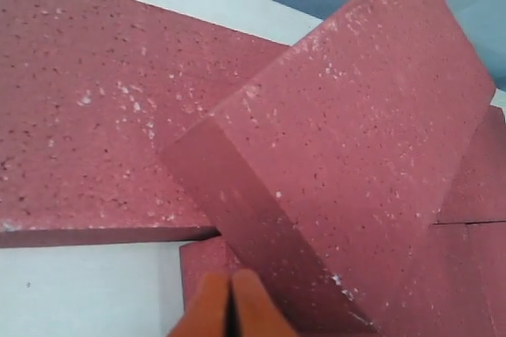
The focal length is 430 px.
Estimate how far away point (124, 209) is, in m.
0.187
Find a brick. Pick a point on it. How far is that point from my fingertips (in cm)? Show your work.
Where the fingertips would meet: pixel (231, 304), depth ≈ 12.0 cm
Brick: pixel (326, 183), depth ≈ 19.2 cm
Ahead = object depth - fingertip depth = 19.2 - 12.0 = 7.2 cm
Right of the fingertips ≈ 4.3 cm
Down from the fingertips ≈ -3.5 cm
Distance = sqrt(ahead^2 + right^2 + down^2) = sqrt(7.2^2 + 4.3^2 + (-3.5)^2) = 9.1 cm
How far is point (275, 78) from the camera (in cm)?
19.0
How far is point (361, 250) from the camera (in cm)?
19.4
